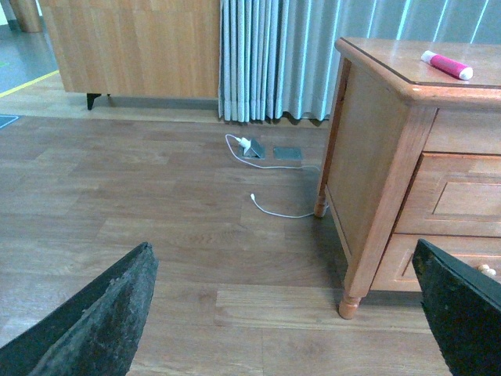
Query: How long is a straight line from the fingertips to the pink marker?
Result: 17.4 in
